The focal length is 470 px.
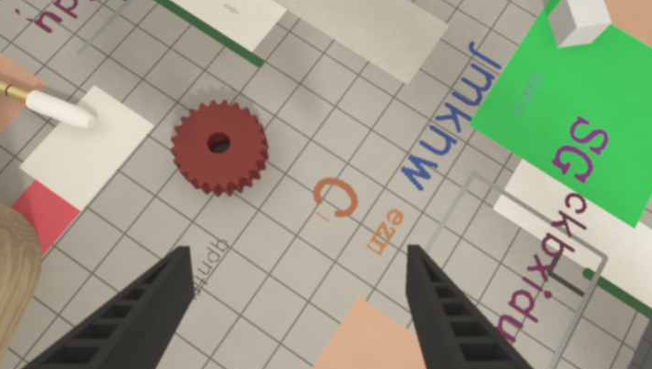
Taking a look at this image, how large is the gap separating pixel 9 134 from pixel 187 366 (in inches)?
5.97

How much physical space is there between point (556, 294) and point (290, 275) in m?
0.135

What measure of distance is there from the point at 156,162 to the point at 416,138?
0.139 m

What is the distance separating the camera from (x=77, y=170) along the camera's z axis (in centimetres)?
24.5

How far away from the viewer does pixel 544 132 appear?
261mm

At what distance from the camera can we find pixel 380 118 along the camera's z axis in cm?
25.9

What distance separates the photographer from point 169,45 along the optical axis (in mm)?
267

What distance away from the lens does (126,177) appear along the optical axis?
9.63 inches

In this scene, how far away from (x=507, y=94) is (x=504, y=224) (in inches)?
2.99

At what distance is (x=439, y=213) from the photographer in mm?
246

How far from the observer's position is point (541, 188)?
9.90 inches

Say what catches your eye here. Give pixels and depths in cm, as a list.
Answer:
- gear (216,133): 23.7 cm
- plug (42,102): 24.3 cm
- cube (579,18): 25.8 cm

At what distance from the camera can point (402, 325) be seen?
0.229 m

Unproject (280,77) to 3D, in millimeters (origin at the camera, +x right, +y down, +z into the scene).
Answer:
(-25, -59, 264)

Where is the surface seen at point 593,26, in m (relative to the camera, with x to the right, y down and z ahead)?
(0.148, -0.087, 0.259)
